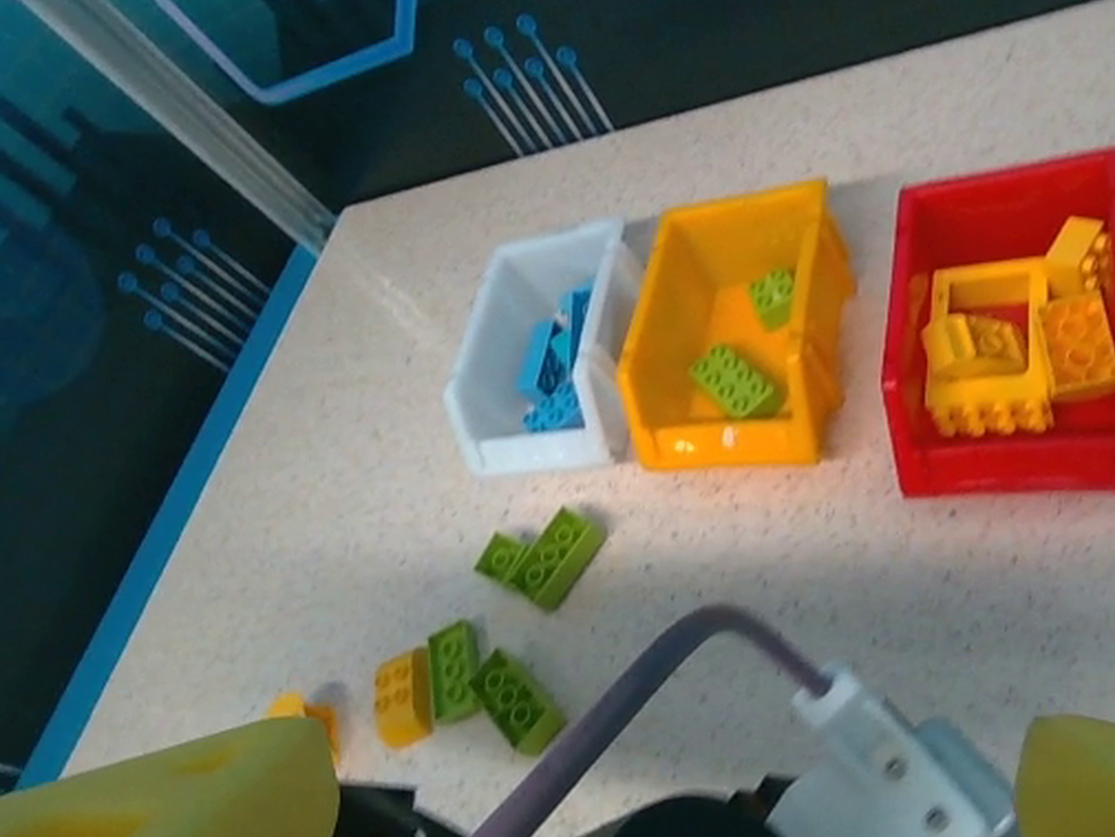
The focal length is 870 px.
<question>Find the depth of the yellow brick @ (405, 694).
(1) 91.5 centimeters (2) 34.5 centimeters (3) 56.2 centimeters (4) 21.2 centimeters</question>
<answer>3</answer>
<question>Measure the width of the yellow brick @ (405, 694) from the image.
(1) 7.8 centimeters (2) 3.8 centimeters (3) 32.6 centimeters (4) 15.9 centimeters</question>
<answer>2</answer>
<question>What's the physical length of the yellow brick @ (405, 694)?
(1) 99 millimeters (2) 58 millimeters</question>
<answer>2</answer>
